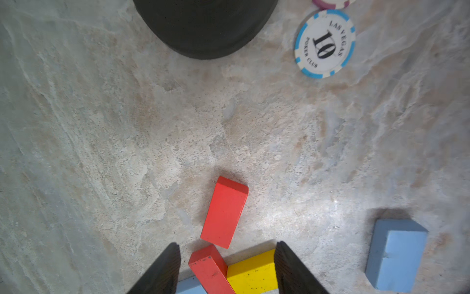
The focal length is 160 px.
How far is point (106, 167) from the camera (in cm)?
16.6
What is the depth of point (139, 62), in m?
0.135
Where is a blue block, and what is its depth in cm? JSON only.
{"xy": [400, 236], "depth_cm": 13.1}
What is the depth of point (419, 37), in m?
0.106
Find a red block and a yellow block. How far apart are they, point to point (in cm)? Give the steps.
Red block: pixel (230, 192), depth ≈ 14.1 cm
Yellow block: pixel (252, 274), depth ≈ 16.0 cm
Offset in the image plane ≈ 8.1 cm
Depth offset = 16.0 - 14.1 = 1.9 cm
Distance = √(offset in the image plane² + depth offset²) = √(8.1² + 1.9²) = 8.3 cm
